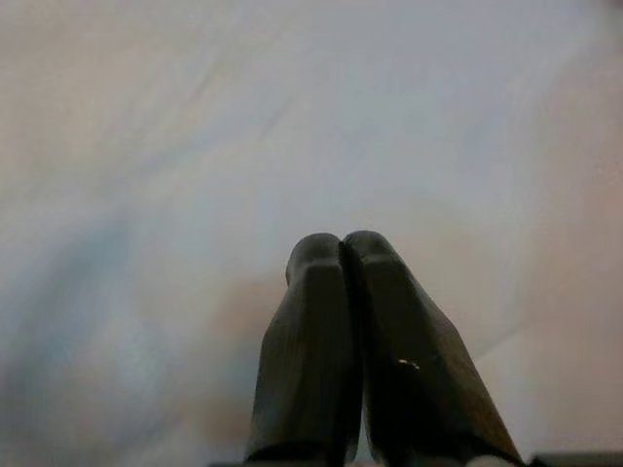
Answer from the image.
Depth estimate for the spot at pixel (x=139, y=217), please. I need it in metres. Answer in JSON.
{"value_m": 0.148}
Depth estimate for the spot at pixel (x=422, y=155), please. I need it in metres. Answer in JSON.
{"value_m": 0.153}
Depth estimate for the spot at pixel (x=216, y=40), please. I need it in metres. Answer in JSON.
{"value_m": 0.224}
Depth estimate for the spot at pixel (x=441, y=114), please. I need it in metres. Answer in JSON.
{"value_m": 0.168}
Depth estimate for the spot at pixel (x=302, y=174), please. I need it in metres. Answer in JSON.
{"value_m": 0.152}
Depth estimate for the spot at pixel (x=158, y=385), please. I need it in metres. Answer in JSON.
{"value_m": 0.120}
